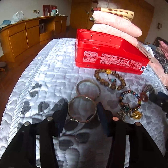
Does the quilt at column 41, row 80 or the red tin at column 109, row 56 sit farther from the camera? red tin
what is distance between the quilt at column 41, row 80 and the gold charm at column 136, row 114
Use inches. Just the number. 8.5
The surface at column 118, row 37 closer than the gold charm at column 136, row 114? No
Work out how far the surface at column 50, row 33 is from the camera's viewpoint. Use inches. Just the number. 61.6
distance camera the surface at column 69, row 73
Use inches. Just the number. 7.3
